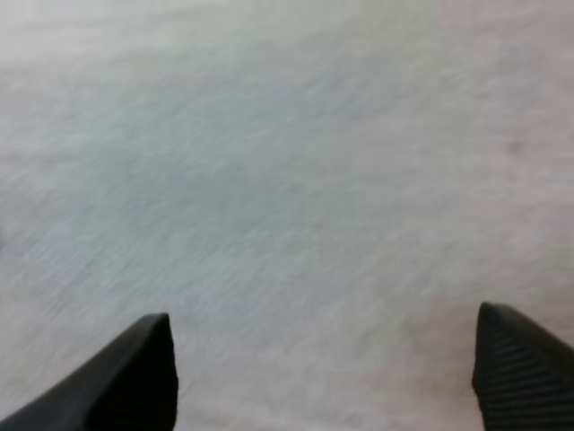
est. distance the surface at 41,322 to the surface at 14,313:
31 millimeters
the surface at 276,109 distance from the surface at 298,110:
20 millimeters
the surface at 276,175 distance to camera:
447 millimeters
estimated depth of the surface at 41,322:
463 millimeters
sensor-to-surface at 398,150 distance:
422 millimeters
